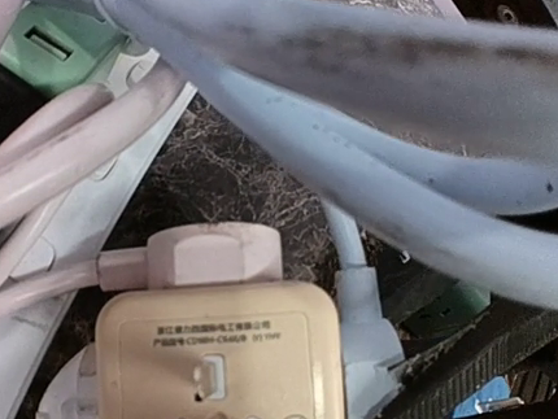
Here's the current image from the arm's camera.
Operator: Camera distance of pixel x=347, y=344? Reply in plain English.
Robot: Pixel x=347, y=344 is at a depth of 10.1 centimetres.
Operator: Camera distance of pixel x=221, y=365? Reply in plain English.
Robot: Pixel x=221, y=365 is at a depth of 9.0 centimetres.
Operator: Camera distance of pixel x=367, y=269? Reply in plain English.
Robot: Pixel x=367, y=269 is at a depth of 12.0 centimetres.
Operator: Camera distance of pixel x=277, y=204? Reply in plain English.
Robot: Pixel x=277, y=204 is at a depth of 22.4 centimetres.
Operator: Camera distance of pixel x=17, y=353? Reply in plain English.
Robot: Pixel x=17, y=353 is at a depth of 10.9 centimetres.
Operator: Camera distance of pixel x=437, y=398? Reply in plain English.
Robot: Pixel x=437, y=398 is at a depth of 8.8 centimetres.
